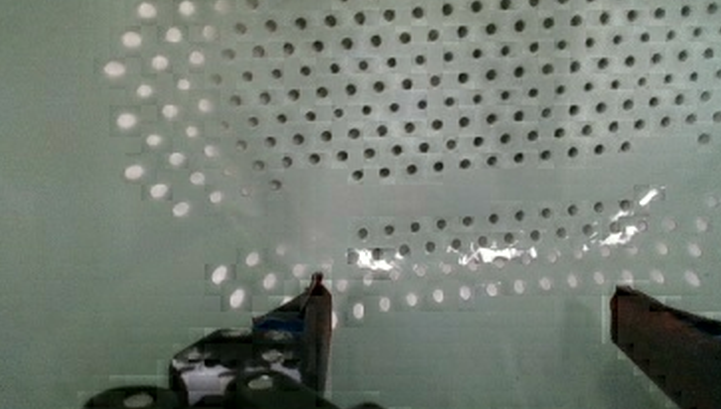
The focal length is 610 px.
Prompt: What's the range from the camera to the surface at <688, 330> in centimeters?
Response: 13.8 cm

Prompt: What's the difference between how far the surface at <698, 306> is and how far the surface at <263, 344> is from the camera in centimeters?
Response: 6.9 cm

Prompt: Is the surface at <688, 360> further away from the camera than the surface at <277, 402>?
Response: yes

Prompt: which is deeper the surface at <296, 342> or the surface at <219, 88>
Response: the surface at <219, 88>

